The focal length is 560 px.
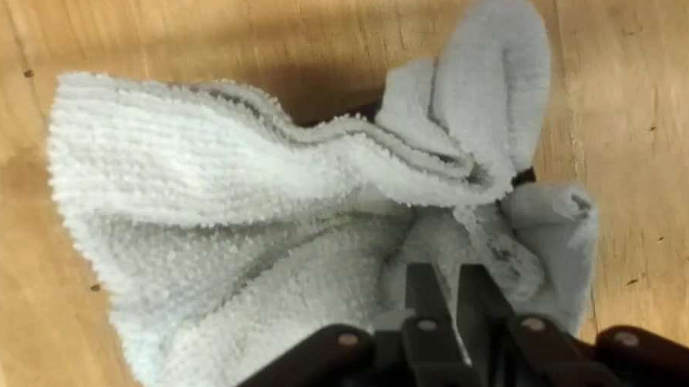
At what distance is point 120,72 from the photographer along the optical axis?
33.1cm

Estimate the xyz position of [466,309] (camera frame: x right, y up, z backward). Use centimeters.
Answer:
(3.5, -3.4, -15.9)

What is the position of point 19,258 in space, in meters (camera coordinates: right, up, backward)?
(-0.206, -0.041, -0.354)

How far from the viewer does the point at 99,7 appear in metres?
0.325

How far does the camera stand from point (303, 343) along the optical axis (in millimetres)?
118

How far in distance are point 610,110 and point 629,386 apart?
245 mm

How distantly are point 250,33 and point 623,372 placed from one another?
0.270 meters

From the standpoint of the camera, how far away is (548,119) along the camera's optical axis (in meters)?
0.322

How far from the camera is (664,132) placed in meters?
0.321

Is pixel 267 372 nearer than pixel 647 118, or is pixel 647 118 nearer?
pixel 267 372

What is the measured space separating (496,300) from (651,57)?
241 millimetres

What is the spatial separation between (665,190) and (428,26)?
168mm

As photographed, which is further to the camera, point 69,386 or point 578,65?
point 69,386

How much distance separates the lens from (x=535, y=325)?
125 millimetres

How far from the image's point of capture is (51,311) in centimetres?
35.9

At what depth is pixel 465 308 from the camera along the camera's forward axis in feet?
0.529

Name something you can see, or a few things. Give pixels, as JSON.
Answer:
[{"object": "towel", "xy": [225, 168]}]

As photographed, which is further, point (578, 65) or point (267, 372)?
point (578, 65)
